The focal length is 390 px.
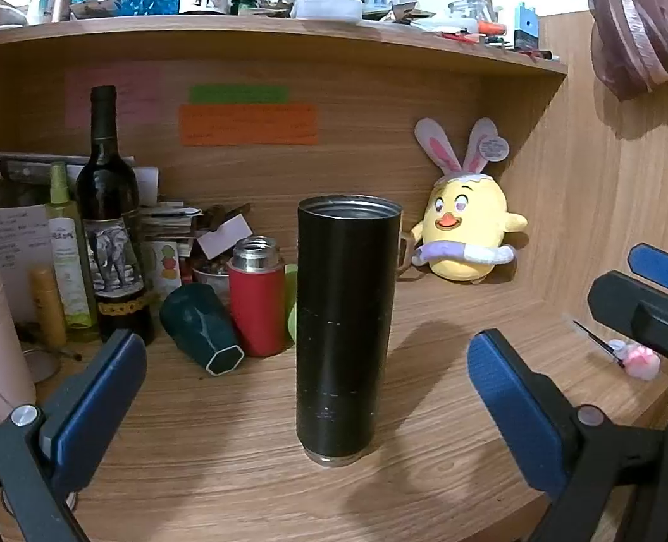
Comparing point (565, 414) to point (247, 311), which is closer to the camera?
point (565, 414)

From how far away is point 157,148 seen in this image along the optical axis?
50.4 centimetres

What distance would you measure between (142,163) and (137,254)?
0.202 m

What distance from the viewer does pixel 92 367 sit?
0.082 meters

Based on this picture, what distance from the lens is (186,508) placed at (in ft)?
0.768

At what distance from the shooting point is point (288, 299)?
17.62 inches

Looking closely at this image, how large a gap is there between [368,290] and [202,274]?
33.8 cm

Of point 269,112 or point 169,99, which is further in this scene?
point 269,112

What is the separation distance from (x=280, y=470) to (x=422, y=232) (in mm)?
483

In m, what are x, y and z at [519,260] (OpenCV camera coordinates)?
(0.320, -0.011, 0.616)

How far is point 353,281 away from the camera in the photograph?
0.220m

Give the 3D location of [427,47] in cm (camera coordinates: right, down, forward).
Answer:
(10.6, -23.9, 36.2)

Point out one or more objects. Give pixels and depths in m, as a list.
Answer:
- red flask (258, 298): 0.394 m
- cluttered shelf (277, 36): 0.331 m
- yellow chick toy (467, 225): 0.572 m
- tipped dark green cup (201, 336): 0.373 m
- tall black cup (343, 326): 0.231 m
- wooden desk (245, 510): 0.242 m

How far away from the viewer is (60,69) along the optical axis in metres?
0.394

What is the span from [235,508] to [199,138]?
480mm

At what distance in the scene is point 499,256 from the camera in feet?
1.810

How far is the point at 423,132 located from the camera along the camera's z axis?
620 millimetres

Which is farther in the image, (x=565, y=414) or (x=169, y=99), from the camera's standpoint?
(x=169, y=99)
